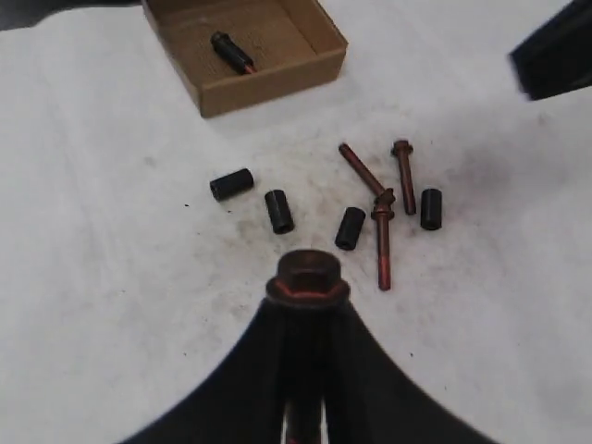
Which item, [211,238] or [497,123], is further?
[497,123]

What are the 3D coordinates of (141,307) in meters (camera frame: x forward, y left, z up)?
(0.333, 0.112, -0.076)

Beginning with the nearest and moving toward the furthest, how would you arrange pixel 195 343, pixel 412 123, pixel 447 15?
pixel 195 343 < pixel 412 123 < pixel 447 15

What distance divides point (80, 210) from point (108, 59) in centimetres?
18.2

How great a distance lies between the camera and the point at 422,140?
48.0 cm

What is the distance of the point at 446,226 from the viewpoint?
0.422m

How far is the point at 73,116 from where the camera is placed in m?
0.420

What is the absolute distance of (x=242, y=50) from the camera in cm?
50.7

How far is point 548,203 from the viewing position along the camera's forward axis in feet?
1.501

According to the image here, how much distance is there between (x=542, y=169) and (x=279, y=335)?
473 mm

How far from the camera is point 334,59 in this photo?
47.0 cm

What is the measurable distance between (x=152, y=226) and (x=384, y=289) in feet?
0.637

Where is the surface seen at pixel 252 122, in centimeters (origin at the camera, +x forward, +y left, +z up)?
(45.4, 4.4, 7.9)

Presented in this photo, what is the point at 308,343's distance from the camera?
102mm

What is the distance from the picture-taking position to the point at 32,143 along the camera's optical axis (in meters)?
0.396

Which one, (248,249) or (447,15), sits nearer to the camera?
(248,249)

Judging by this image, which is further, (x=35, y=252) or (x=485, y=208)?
(x=485, y=208)

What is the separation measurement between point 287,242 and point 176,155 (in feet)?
0.428

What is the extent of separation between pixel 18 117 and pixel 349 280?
323mm

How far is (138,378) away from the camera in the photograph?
1.002 feet

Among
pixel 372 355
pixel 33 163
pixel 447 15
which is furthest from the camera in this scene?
pixel 447 15

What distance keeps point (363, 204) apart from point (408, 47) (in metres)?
0.254

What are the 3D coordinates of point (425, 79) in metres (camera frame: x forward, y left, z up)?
(0.538, -0.151, 0.145)
